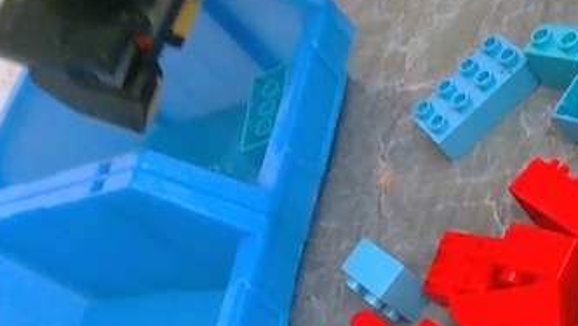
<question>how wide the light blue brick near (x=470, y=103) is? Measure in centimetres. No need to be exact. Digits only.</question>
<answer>3</answer>
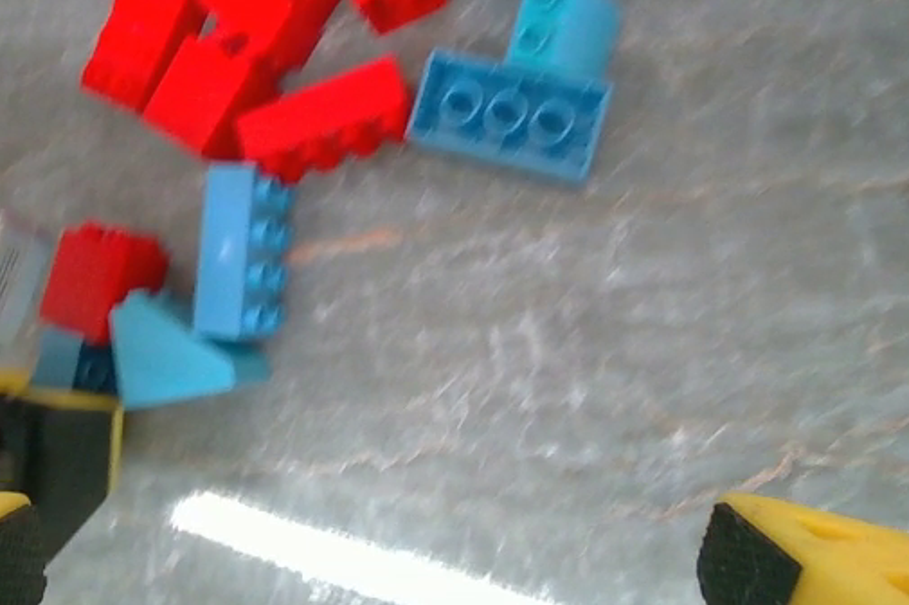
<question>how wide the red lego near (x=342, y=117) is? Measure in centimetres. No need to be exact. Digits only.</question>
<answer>3</answer>
